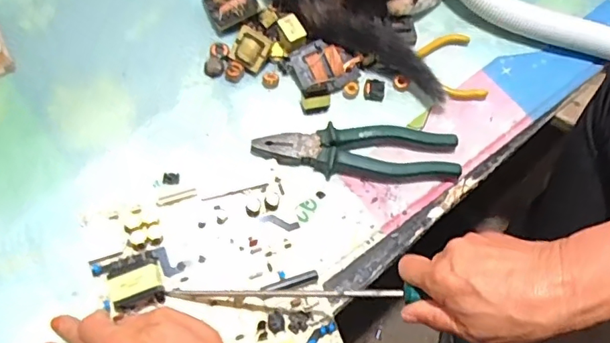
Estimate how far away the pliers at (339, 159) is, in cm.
50.2
